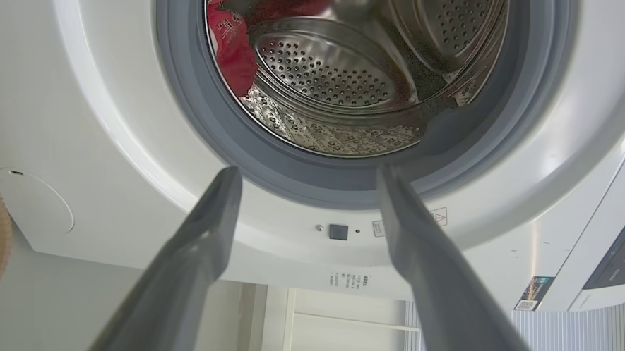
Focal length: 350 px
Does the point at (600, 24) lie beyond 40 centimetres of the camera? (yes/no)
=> No
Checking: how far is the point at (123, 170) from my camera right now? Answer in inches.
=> 15.3
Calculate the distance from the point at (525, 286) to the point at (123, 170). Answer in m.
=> 0.482
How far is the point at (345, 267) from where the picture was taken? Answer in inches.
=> 17.1
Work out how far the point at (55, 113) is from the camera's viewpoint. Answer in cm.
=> 35.7
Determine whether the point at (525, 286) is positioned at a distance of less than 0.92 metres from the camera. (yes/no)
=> Yes
